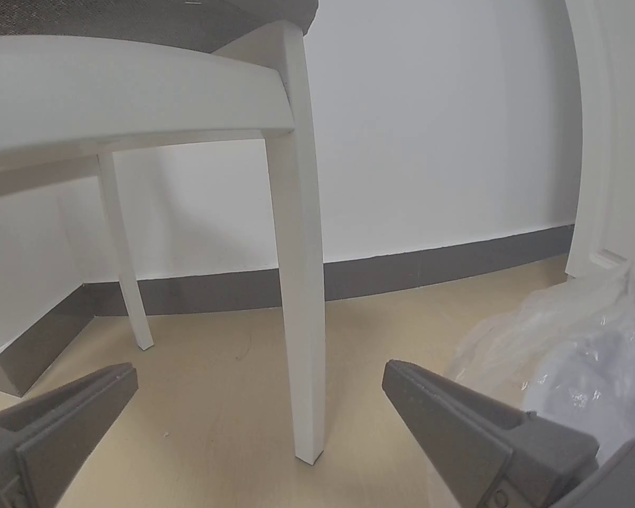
Which is further into the scene, the point at (100, 169) or the point at (301, 426)?
[1] the point at (301, 426)
[2] the point at (100, 169)
2
How long would a straight line from the point at (100, 169) to the point at (450, 250) be?
[1] 82 in
[2] 58 in
[3] 41 in
[4] 28 in
4
From the camera's point of view, is the point at (450, 250) or the point at (307, 423) farther away?
[1] the point at (450, 250)
[2] the point at (307, 423)
1
At what distance from the camera does the point at (125, 422) appear?
[1] 12 in
[2] 7 in
[3] 20 in
[4] 36 in
1
What is the direct line distance between the point at (125, 422) and the point at (178, 260)?
[1] 13 in
[2] 20 in
[3] 31 in
[4] 49 in
1
Along the viewing direction, how far away is the point at (166, 396)?
[1] 3 in
[2] 6 in
[3] 14 in
3
